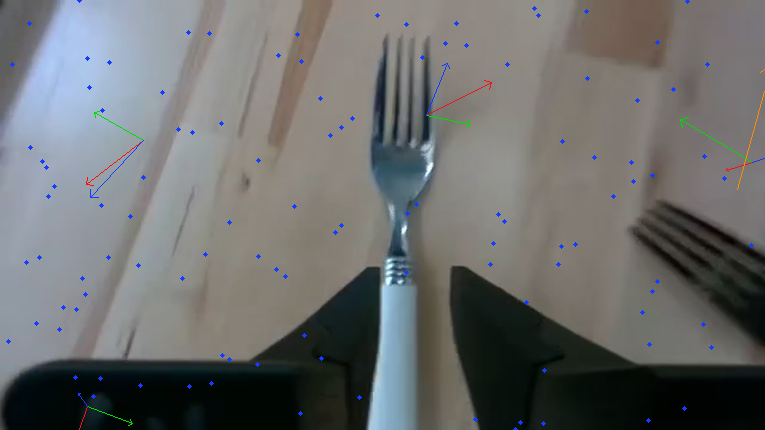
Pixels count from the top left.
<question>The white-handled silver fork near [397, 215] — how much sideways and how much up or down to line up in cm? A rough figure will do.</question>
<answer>left 1 cm, up 1 cm</answer>
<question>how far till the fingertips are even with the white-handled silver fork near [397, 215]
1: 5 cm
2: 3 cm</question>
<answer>2</answer>
